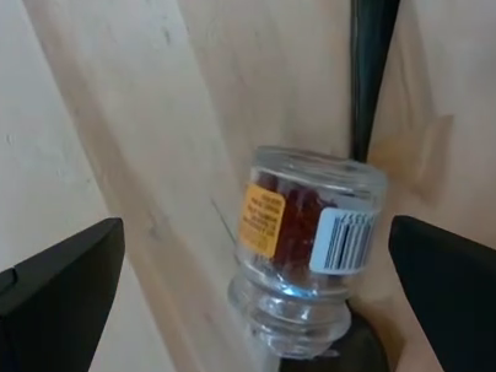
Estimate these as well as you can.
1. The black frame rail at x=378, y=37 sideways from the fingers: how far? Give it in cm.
It's 4.4 cm right.
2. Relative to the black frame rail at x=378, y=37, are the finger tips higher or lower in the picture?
The finger tips are lower in the picture.
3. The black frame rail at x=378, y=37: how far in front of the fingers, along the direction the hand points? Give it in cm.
Around 4.7 cm forward.
